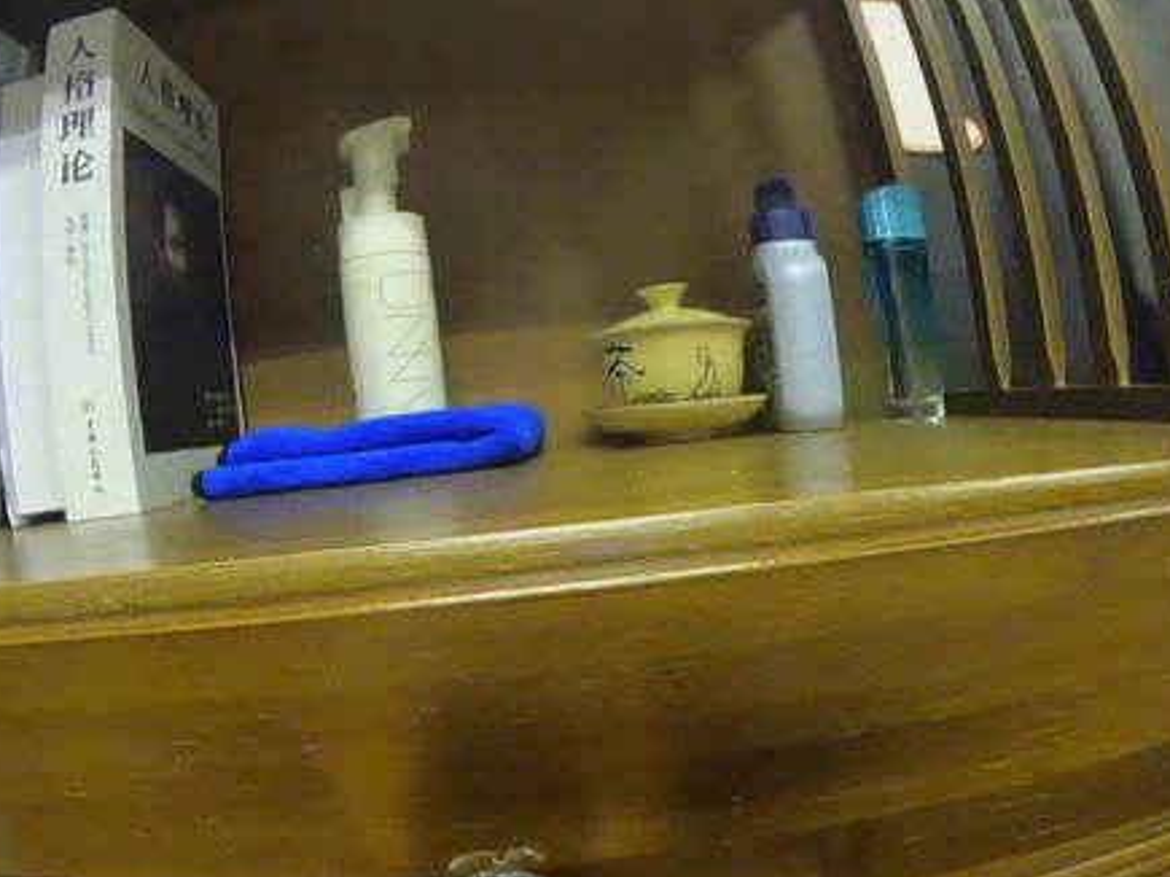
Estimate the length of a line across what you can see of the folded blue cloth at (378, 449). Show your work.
Physical size ≈ 14.2 cm
Opposite edges: (209, 469), (543, 430)
Size in the image = sqrt((543 - 209)^2 + (469 - 430)^2) = 336 px
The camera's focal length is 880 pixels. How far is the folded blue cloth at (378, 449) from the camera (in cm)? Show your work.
Distance from the camera = focal length * physical size / size in the image = 880 * 14.2 / 336 = 37.2 cm
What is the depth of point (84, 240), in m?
0.313
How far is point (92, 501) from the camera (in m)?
0.337
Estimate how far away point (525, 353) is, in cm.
49.8
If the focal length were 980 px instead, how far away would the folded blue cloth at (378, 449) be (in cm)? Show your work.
Distance from the camera = focal length * physical size / size in the image = 980 * 14.2 / 336 = 41.4 cm
